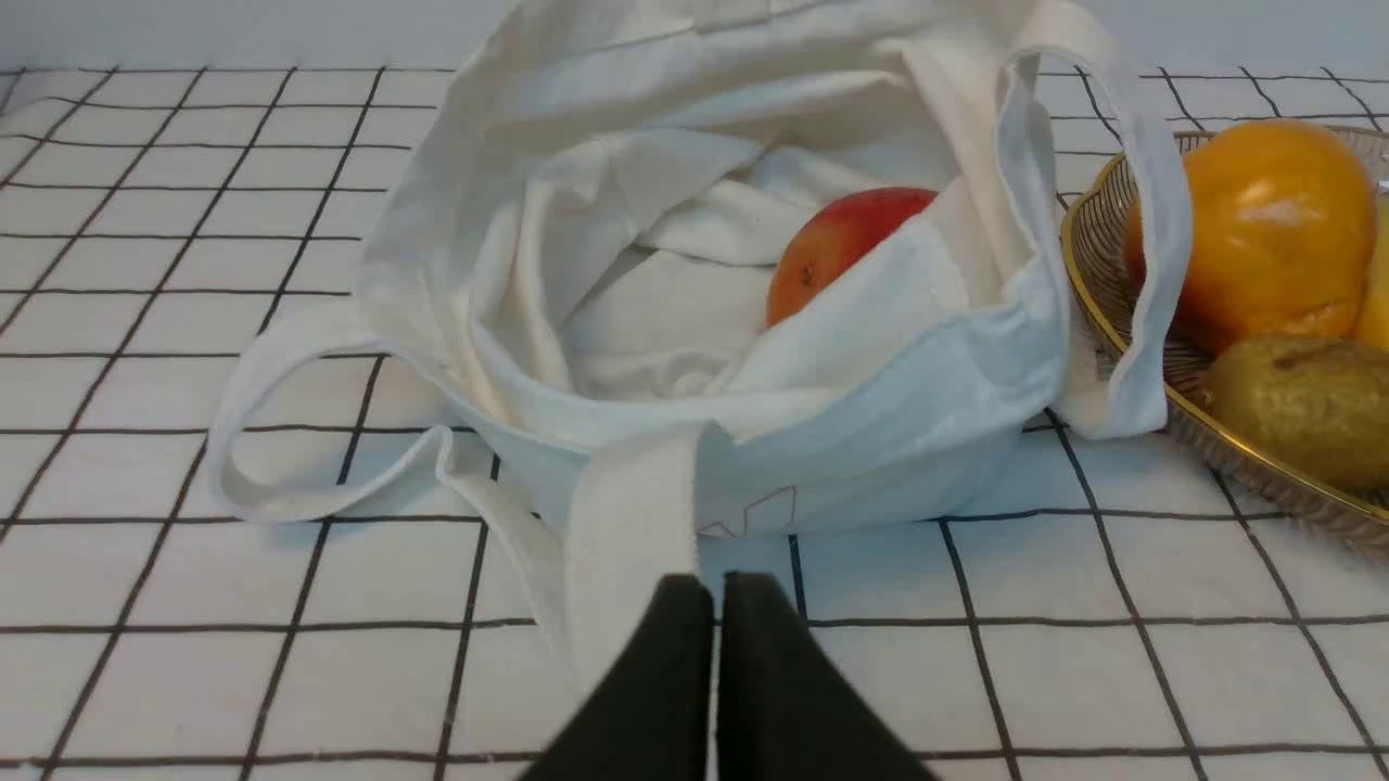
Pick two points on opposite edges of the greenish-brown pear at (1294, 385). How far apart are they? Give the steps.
Real size ≈ 4.3 cm
Edge pixels: (1294, 335), (1294, 469)
Apparent size = 469 − 335 = 134 px
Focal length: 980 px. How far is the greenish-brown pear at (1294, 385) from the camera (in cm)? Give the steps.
Depth = focal length × real size / apparent size = 980 × 4.3 / 134 = 31.4 cm
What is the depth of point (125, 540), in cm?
28.3
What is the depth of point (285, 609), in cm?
26.8
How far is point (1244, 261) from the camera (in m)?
0.327
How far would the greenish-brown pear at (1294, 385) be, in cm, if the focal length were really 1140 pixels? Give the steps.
Depth = focal length × real size / apparent size = 1140 × 4.3 / 134 = 36.6 cm
